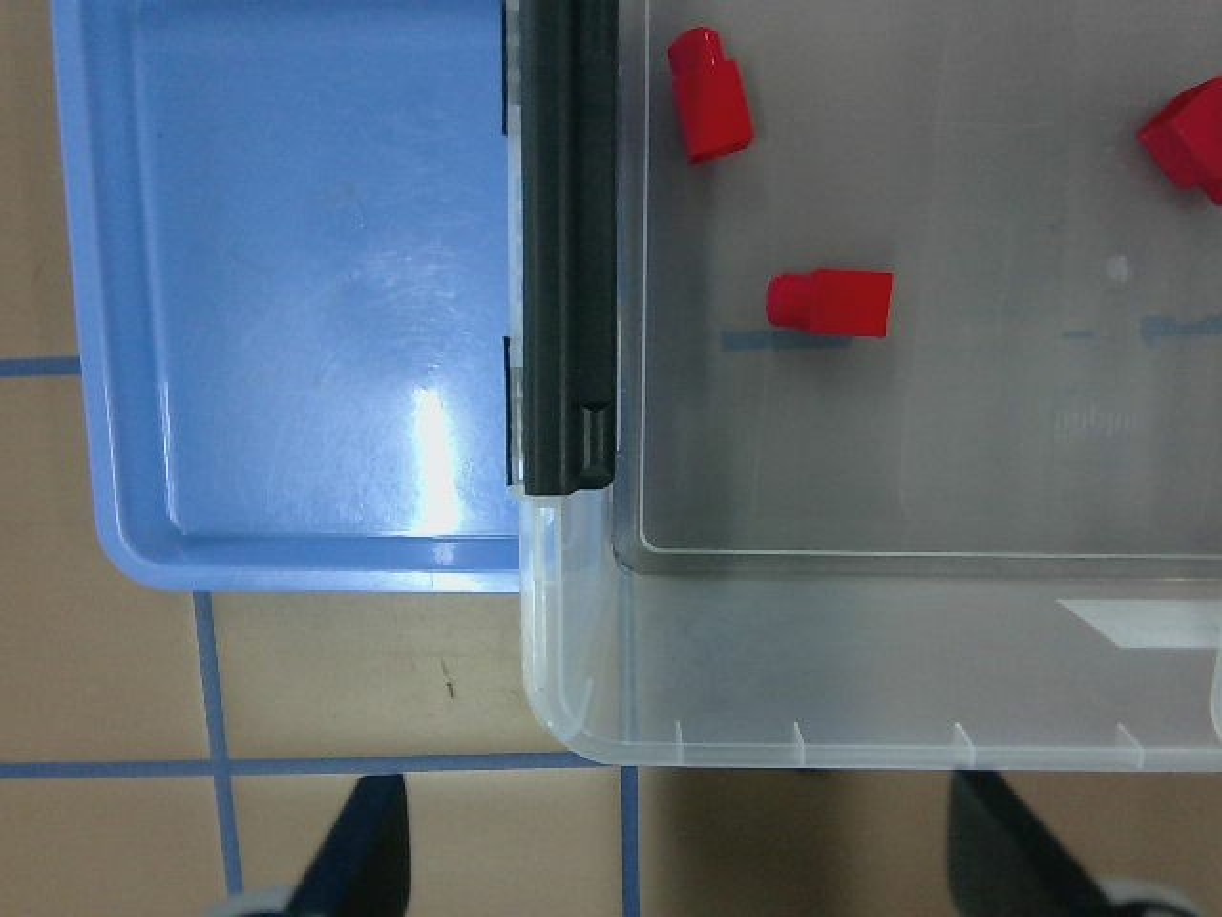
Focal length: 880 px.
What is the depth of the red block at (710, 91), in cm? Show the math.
Real size ≈ 3.1 cm
Edges: (676, 100), (740, 84)
Size in the image = √((740 − 676)² + (100 − 84)²) = 66 px
Depth = focal length × real size / size in the image = 880 × 3.1 / 66 = 41.3 cm
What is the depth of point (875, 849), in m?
0.525
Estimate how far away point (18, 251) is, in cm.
47.1
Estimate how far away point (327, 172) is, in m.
0.461
